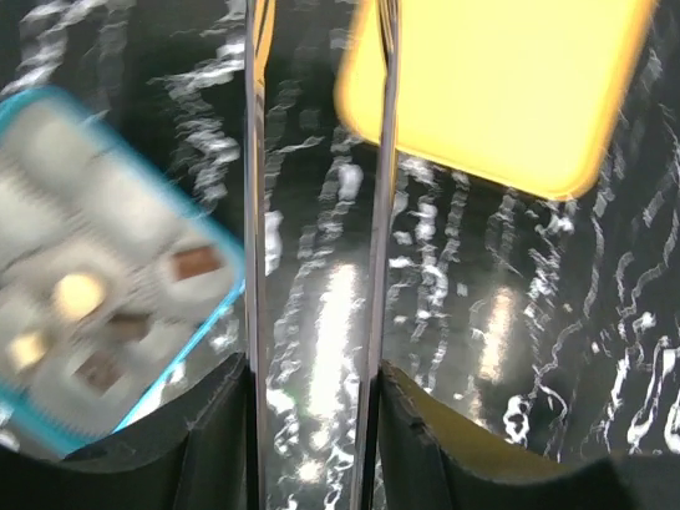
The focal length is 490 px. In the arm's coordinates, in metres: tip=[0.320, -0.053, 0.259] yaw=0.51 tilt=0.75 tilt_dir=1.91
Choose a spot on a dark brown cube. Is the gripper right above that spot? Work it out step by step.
Dark brown cube: at (189, 262)
Spot straight below the gripper: (269, 286)
Error right in the picture ~ -0.061 m
Error up in the picture ~ 0.020 m
Picture right, in the arm's axes = (cos(yaw), sin(yaw)) = (cos(0.51), sin(0.51)) = (0.873, 0.488)
Picture up, in the arm's axes = (-sin(yaw), cos(yaw)) = (-0.488, 0.873)
Move = error right * picture right + error up * picture up = -0.061 * (0.873, 0.488) + 0.020 * (-0.488, 0.873) = (-0.063, -0.012) m
Goal = tip + move = (0.320, -0.053) + (-0.063, -0.012) = (0.257, -0.065) m
Distance to move = sqrt((-0.063)**2 + (-0.012)**2) = 0.064 m
Lined up (within 0.02 m)? 0.064 >= 0.02, so no
